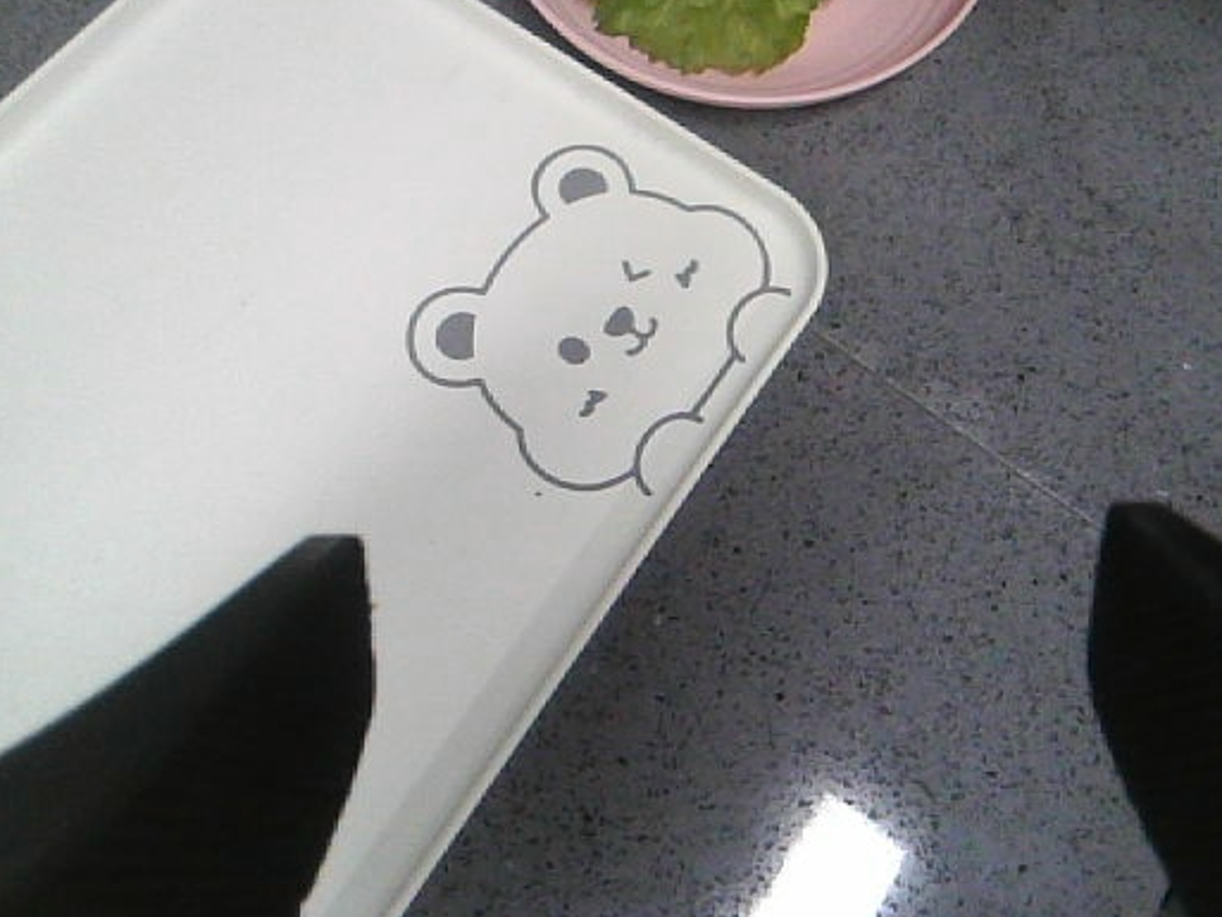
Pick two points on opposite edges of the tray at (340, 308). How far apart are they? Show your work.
True span ≈ 24.9 cm
Edges: (105, 681), (517, 29)
Apparent span = √((517 - 105)² + (681 - 29)²) = 771 px
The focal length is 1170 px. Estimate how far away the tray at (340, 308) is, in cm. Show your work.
Distance = focal length · true span / apparent span = 1170 · 24.9 / 771 = 37.8 cm
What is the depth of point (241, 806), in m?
0.09
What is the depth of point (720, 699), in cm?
35.8
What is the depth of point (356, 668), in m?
0.11
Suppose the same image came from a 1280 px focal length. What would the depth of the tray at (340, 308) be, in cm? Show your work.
Distance = focal length · true span / apparent span = 1280 · 24.9 / 771 = 41.3 cm
